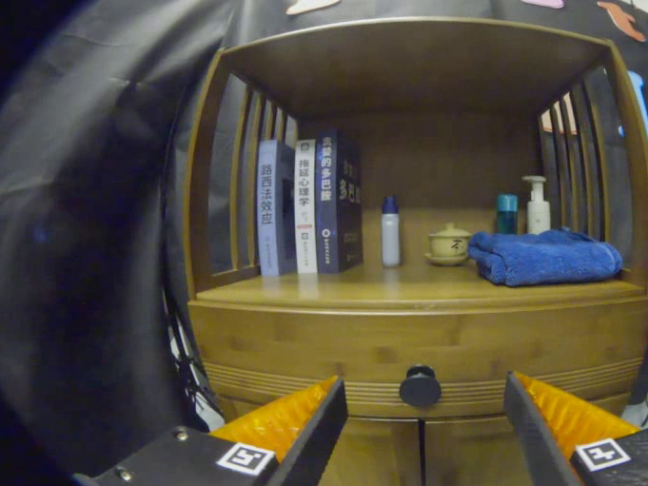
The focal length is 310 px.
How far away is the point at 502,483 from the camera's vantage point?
0.780 ft

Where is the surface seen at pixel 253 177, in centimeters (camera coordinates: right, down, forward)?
(-11.9, -11.9, 49.0)

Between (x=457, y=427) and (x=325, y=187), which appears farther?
(x=325, y=187)

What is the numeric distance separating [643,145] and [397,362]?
397 mm

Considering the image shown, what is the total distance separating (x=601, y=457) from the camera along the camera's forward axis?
3.7cm

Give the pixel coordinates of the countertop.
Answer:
(383, 287)

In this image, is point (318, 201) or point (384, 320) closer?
point (384, 320)

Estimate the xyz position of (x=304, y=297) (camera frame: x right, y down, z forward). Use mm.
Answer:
(-22, 66, 334)

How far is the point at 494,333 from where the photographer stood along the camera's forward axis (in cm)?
24.2

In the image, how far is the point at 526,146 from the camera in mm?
540

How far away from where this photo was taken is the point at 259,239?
0.51 meters

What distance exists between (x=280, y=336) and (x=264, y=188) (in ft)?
0.95

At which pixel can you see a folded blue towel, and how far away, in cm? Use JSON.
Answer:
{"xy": [543, 257], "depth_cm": 27.9}

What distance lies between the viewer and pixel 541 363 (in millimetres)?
226

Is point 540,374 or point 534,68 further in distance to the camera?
point 534,68

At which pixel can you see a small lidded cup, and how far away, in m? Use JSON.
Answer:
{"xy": [448, 244], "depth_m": 0.484}

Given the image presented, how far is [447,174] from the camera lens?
0.59 metres

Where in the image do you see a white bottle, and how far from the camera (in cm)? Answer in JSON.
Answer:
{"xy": [390, 233], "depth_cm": 52.9}

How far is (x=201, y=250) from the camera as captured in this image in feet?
1.22

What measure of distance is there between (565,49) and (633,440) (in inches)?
18.88

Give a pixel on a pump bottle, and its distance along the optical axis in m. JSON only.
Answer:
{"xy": [538, 204], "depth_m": 0.465}

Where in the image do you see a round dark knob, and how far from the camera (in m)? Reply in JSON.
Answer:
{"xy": [419, 386], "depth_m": 0.227}

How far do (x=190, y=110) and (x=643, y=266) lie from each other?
970 mm
